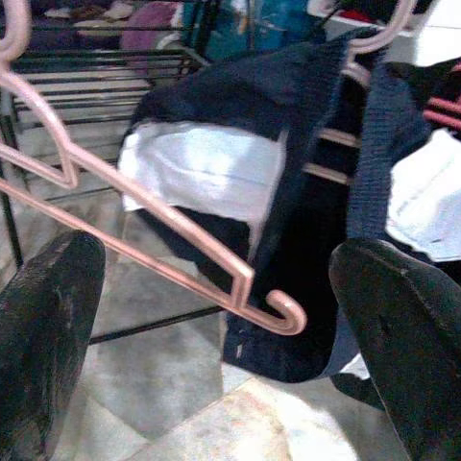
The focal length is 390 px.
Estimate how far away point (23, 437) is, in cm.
6.1
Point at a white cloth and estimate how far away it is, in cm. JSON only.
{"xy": [444, 211], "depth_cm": 28.4}
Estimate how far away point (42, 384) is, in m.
0.07
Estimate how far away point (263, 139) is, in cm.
30.0
